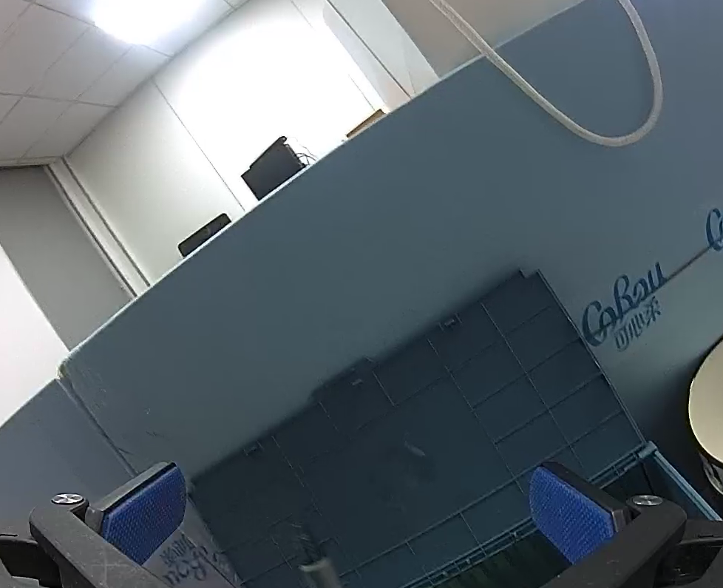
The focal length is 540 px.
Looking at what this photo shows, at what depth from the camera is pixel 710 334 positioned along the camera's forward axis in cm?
25.0

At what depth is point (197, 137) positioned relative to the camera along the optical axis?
3703 millimetres

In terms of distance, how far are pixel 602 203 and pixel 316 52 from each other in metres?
3.712

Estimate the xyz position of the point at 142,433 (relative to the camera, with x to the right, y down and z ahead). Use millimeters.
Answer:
(-110, 68, 256)

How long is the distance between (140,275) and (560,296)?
13.212 feet

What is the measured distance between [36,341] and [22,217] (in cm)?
99.4

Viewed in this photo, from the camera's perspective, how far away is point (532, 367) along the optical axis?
0.231m

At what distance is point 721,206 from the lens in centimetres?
23.9

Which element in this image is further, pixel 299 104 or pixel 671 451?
pixel 299 104

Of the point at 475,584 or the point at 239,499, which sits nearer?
the point at 475,584

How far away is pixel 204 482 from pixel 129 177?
399.2 centimetres

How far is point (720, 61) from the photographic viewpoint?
22.9 centimetres

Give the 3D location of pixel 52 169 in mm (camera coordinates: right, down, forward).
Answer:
(-2344, -994, 3681)

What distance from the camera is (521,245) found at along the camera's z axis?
24.2 cm

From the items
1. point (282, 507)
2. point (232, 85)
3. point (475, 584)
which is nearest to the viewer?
point (475, 584)

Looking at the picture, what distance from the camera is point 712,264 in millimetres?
244

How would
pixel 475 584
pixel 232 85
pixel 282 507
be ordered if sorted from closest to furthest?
pixel 475 584 < pixel 282 507 < pixel 232 85

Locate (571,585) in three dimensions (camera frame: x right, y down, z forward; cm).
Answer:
(2.8, 3.8, 6.2)

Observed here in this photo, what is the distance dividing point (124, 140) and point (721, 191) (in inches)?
162.87

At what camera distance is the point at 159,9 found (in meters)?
2.874

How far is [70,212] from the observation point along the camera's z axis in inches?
144.47

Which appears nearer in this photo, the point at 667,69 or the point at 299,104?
the point at 667,69

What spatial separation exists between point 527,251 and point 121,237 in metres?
4.073
